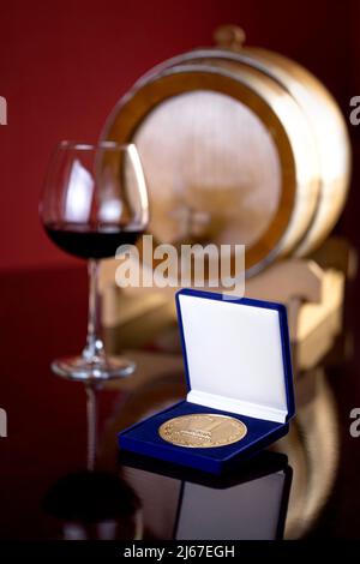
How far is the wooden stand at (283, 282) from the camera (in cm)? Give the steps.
Endpoints: (102, 298), (344, 302)
True span ≈ 28.2 cm
Span in the image = sqrt((344 - 102)^2 + (302 - 298)^2) = 242 px
Focal length ≈ 810 px
Depth = focal length * true span / span in the image = 810 * 28.2 / 242 = 94.4 cm
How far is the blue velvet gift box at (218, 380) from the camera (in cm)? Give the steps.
Endpoints: (205, 291), (205, 472)
True span ≈ 13.1 cm
Span in the image = 472 - 291 = 181 px
Depth = focal length * true span / span in the image = 810 * 13.1 / 181 = 58.6 cm
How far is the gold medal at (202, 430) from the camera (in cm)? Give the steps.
Endpoints: (158, 430), (247, 430)
True span ≈ 6.2 cm
Span in the image = 247 - 158 = 89 px
Depth = focal length * true span / span in the image = 810 * 6.2 / 89 = 56.4 cm
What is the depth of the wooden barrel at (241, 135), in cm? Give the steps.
Endpoints: (180, 54), (302, 257)
True span ≈ 28.4 cm
Span in the image = sqrt((302 - 180)^2 + (257 - 54)^2) = 237 px
Depth = focal length * true span / span in the image = 810 * 28.4 / 237 = 97.1 cm
